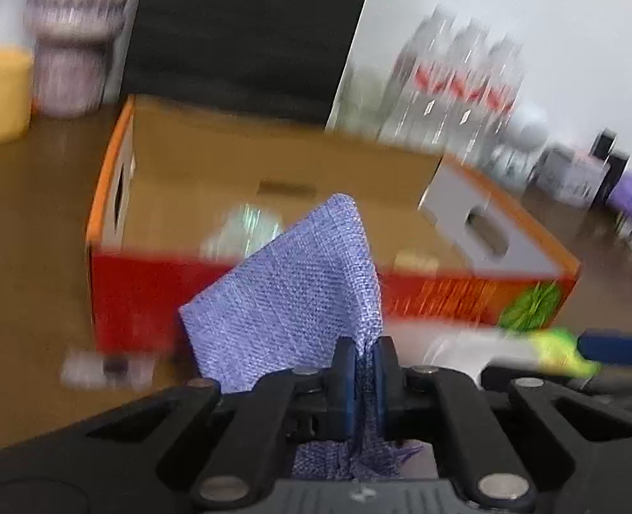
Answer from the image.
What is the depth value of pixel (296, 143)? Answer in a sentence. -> Along the camera's viewing axis, pixel (296, 143) is 44.8 cm out.
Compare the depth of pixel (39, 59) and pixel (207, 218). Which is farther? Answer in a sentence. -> Comparing how far pixel (39, 59) and pixel (207, 218) are from the camera, the farther is pixel (39, 59).
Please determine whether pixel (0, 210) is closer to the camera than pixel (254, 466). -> no
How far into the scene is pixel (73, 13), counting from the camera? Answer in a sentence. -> The range from the camera to pixel (73, 13) is 43.5 cm.
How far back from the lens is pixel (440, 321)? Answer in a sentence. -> By my estimate, pixel (440, 321) is 30.1 cm from the camera.
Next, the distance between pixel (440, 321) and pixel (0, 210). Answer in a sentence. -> The distance from pixel (440, 321) to pixel (0, 210) is 34.4 cm.
